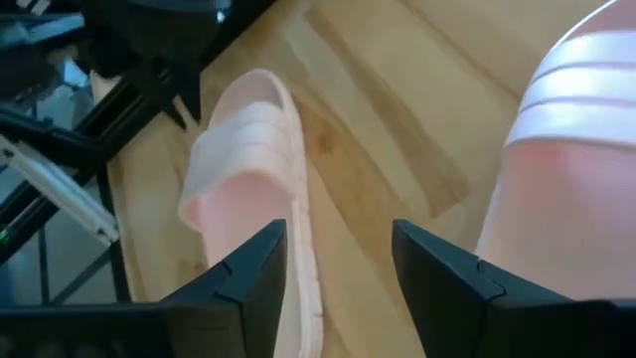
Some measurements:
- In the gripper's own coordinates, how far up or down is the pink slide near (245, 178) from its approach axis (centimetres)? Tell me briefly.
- Go 2.8 centimetres down.
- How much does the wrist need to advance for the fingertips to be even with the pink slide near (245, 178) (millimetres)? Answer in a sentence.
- Along the tool axis, the pink slide near (245, 178) sits beyond the tool tip by 132 millimetres.
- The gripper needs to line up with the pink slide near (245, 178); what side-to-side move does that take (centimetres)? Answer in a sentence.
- The lateral offset of the pink slide near (245, 178) from the gripper fingertips is 6.5 centimetres to the left.
